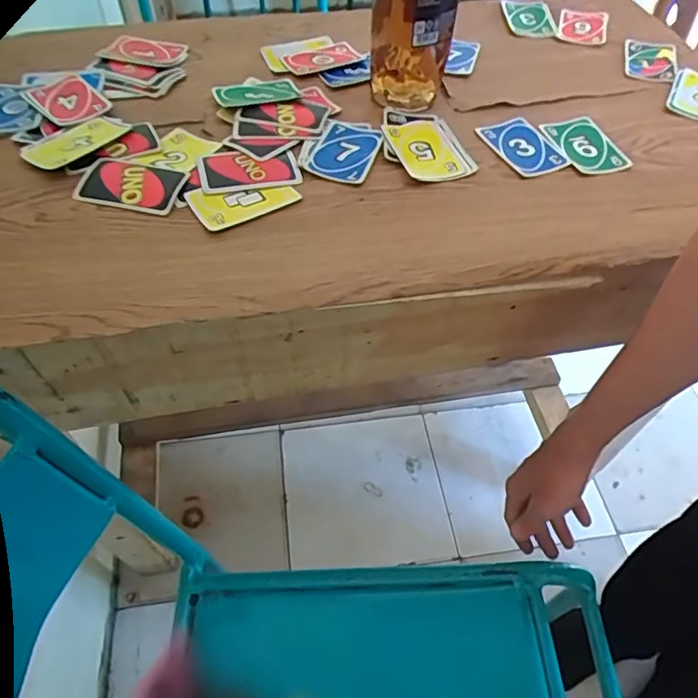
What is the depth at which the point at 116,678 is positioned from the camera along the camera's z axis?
32.53 inches

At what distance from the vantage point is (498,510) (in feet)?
3.263

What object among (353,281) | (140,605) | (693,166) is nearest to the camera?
(353,281)

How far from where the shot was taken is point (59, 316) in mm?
378

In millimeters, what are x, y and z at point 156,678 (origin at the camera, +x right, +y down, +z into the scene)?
(-161, 276, 453)

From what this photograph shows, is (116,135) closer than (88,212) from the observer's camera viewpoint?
No

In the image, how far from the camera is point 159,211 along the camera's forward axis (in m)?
0.441

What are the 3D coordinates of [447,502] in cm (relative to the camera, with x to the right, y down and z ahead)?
(18.4, 28.5, 100.7)

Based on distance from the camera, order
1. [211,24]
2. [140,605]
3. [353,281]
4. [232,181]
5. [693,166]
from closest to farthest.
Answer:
[353,281]
[232,181]
[693,166]
[211,24]
[140,605]

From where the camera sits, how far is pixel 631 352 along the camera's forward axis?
41.3 cm

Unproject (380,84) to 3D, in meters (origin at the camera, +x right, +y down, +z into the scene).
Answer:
(0.032, -0.272, 0.557)

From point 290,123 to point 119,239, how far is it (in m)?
0.202

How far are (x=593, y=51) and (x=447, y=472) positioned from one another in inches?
28.49

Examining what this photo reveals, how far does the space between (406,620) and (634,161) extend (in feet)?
1.575

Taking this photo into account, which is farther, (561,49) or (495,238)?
(561,49)

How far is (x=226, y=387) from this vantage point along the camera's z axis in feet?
1.581

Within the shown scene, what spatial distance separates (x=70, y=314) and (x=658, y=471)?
3.390 ft

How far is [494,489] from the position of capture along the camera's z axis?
1020mm

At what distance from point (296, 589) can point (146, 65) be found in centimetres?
55.8

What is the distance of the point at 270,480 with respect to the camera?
1.017 m

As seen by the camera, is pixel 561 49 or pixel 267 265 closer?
pixel 267 265

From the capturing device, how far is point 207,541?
3.150 ft

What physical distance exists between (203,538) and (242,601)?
19.23 inches
